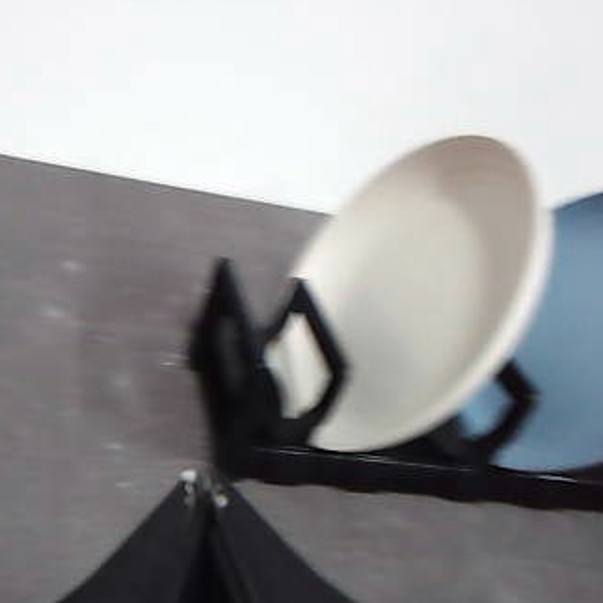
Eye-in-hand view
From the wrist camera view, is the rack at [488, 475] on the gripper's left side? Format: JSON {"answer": false}
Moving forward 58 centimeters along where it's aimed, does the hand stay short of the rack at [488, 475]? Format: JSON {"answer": false}
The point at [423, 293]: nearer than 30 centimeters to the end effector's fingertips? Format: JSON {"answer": false}
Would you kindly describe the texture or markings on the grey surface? It looks mottled, with a few faint, pale specks.
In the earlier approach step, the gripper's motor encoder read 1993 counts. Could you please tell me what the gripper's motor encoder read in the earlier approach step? It read 1993 counts.
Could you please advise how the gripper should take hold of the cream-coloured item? Please grip it gently by its exposed rim and lift it clear of the rack before moving it sideways.
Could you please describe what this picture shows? A cream plate and a partly visible blue plate are leaning in a black rack on a grey surface, with the dark tips of a gripper at the bottom and a white area behind.
